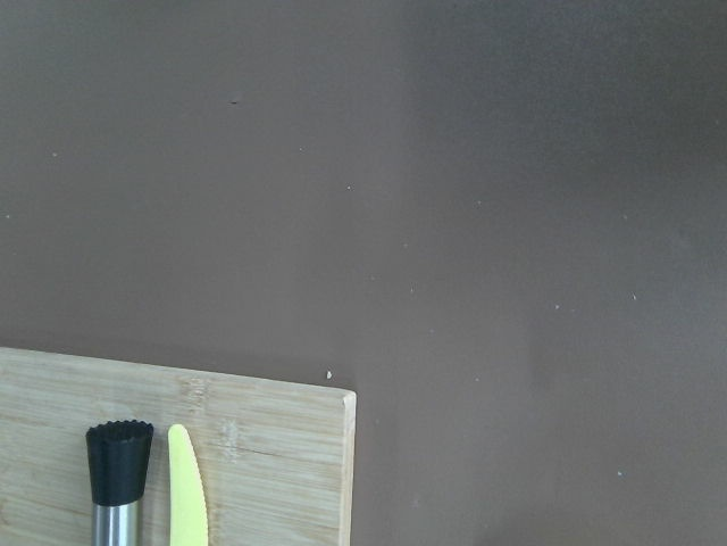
I need to know if the spot at (x=303, y=243) is closer than 400 mm to the camera. True or false? Answer: True
Is the spot at (x=283, y=485) in excess of 500 mm from the lens? True or false? Answer: False
Tell me how far into the scene the spot at (x=47, y=43) sits, measured from the camera. Reply in plain English. Answer: Maybe 336 mm.
the depth at the spot at (x=323, y=403)? Reply in plain English. Answer: Somewhere near 259 mm.
What distance separates the spot at (x=507, y=352) from the camera? Reply in plain English. Answer: 250 mm from the camera.
Distance of the spot at (x=607, y=383) from camera < 100 mm? True or false? Answer: False
